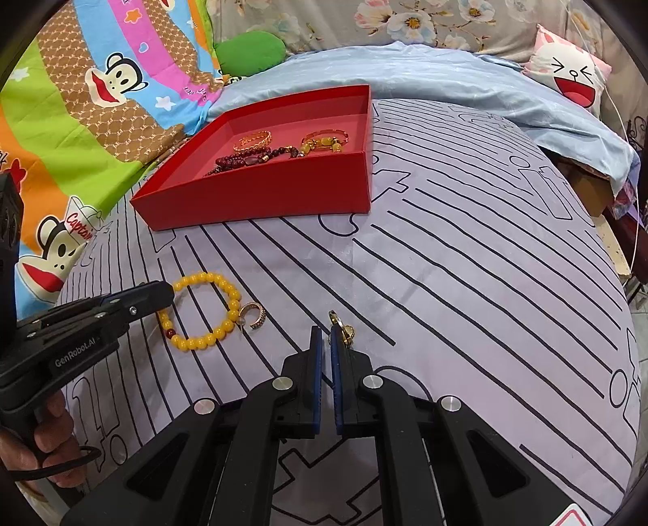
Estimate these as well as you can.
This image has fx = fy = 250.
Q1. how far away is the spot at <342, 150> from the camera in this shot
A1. 9.7 inches.

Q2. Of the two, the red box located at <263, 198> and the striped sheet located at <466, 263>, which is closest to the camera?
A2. The striped sheet.

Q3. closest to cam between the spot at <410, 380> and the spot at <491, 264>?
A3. The spot at <410, 380>.

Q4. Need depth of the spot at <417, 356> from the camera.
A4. 4.5 inches.

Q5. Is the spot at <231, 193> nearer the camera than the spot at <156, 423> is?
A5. No.

